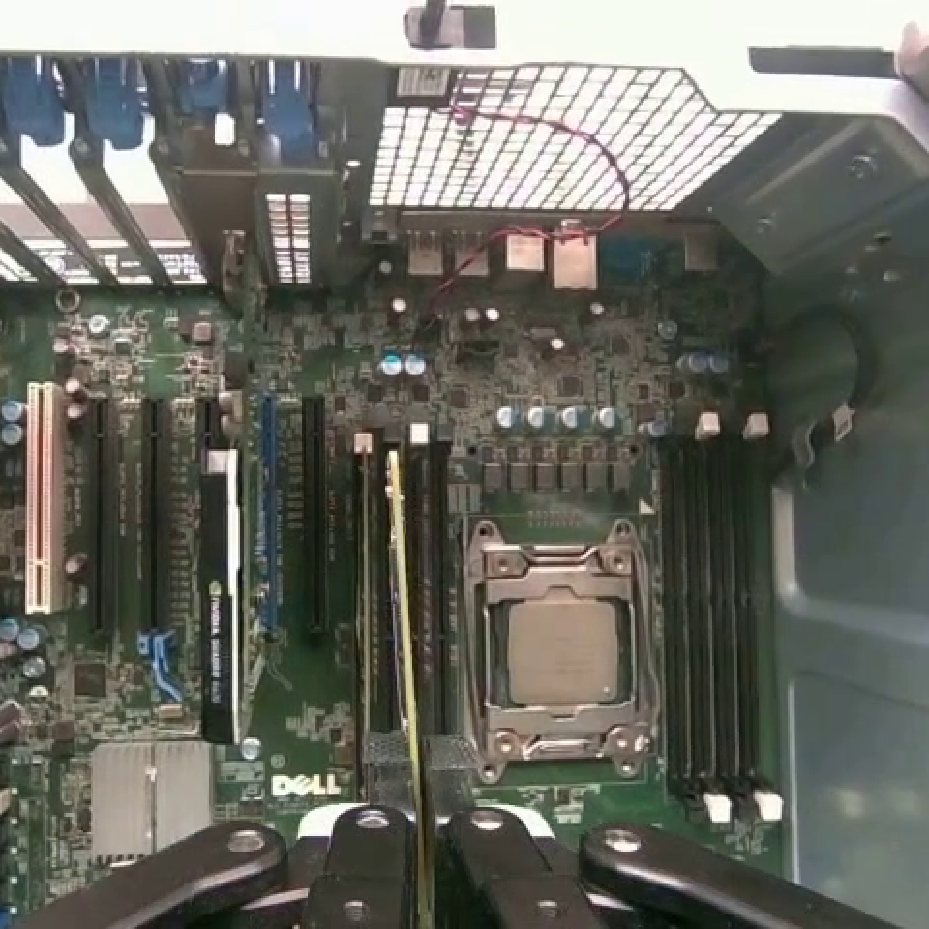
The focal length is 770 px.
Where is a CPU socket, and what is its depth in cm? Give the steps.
Position in the image: (556, 633)
Opposite edges: (556, 547), (565, 760)
Span in the image = sqrt((565 - 556)**2 + (760 - 547)**2) = 213 px
True span ~ 8.3 cm
Distance from the camera = focal length * true span / span in the image = 770 * 8.3 / 213 = 30.0 cm
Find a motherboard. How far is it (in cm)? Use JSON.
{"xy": [179, 527], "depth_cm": 29.6}
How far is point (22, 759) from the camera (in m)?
0.29
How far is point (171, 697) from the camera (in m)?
0.29
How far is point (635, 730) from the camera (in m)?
0.30
